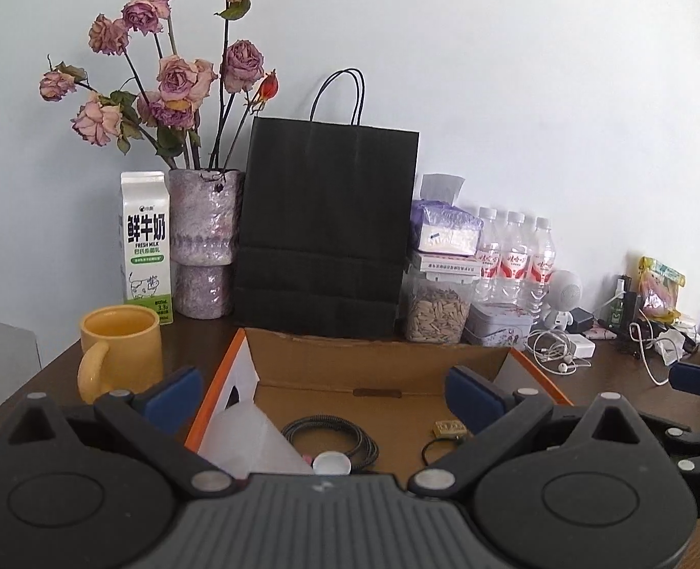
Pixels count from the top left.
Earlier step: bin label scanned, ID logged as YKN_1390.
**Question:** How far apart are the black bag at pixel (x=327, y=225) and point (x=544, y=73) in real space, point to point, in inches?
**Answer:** The straight-line distance between the black bag at pixel (x=327, y=225) and point (x=544, y=73) is 21.3 inches.

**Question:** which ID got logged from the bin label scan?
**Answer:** YKN_1390

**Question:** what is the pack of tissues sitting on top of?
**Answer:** It's on top of a clear container with a white and red lid, filled with brownish pieces.

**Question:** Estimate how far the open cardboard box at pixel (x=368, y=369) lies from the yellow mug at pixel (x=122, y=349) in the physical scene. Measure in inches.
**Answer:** The distance separating the yellow mug at pixel (x=122, y=349) and the open cardboard box at pixel (x=368, y=369) is roughly 10.6 inches.

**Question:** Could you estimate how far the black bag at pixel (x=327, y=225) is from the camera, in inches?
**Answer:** Measured from the camera, the black bag at pixel (x=327, y=225) is 22.1 inches away.

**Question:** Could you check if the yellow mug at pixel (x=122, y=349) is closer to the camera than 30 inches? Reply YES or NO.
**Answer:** YES

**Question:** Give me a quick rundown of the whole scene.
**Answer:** A dark tabletop against a pale wall holds a yellow mug, a milk carton, dried roses in a vase, a black paper bag, bottles, a tissue pack and some white cables. An open cardboard box with a coiled dark cable inside sits in front. Black gripper parts fill the bottom of the frame.

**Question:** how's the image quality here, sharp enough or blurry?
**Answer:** Fairly sharp, slightly grainy

